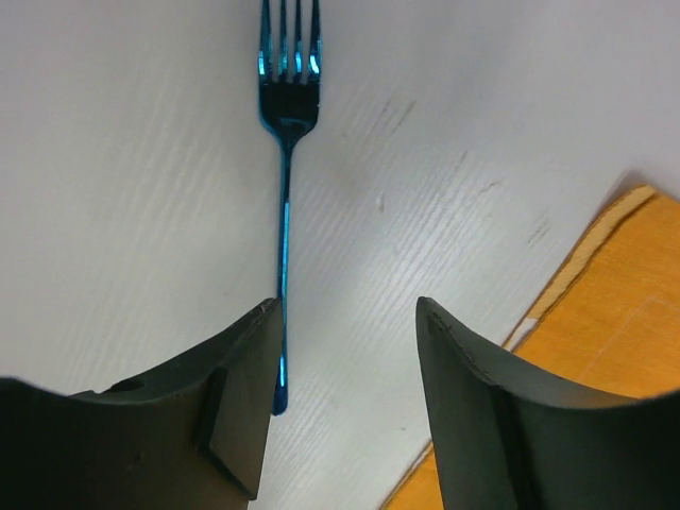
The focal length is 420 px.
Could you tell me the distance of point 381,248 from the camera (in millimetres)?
195

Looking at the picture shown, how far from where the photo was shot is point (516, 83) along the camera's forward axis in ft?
0.540

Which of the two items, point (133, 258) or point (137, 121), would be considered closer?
point (137, 121)

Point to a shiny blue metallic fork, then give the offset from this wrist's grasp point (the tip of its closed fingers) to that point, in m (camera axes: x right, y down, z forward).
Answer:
[284,213], offset (-0.028, -0.038, 0.032)

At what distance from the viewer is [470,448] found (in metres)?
0.083

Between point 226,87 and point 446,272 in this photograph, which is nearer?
point 226,87

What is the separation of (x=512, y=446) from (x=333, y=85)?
0.140 m

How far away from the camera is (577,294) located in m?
0.215

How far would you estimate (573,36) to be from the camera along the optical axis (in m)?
0.158

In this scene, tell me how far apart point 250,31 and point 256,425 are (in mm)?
133

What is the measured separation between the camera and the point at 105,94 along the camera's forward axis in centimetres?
15.5

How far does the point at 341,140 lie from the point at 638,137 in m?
0.129

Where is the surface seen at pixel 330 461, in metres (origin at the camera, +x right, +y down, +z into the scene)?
(-0.009, 0.133, 0.266)

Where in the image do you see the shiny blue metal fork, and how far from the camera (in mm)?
(289, 105), 159 mm

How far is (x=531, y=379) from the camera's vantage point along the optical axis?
0.076 m

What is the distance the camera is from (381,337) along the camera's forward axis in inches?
8.66

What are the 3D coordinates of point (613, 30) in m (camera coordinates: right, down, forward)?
(0.103, -0.087, 0.158)

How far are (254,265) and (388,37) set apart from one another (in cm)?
11.1

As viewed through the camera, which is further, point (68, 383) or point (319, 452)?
point (319, 452)
